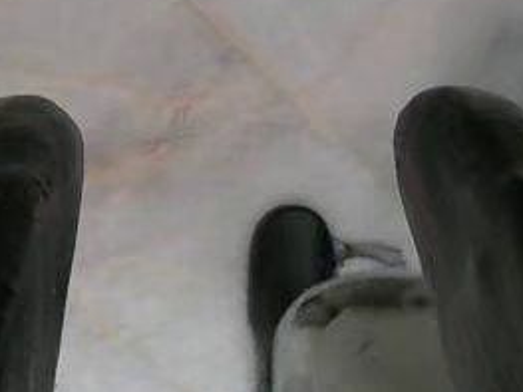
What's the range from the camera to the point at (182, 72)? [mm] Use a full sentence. The depth of the point at (182, 72) is 636 mm.
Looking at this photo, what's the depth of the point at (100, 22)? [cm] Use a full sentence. Seen from the camera, the point at (100, 22) lies at a depth of 62.6 cm.
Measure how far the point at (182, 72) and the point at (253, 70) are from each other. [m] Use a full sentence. The segment joining the point at (182, 72) and the point at (253, 70) has a length of 0.057 m.
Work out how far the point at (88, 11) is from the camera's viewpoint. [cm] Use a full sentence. The range from the camera to the point at (88, 11) is 62.5 cm.
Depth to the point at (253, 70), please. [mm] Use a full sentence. From the lens, the point at (253, 70) is about 643 mm away.
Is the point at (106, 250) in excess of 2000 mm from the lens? nope
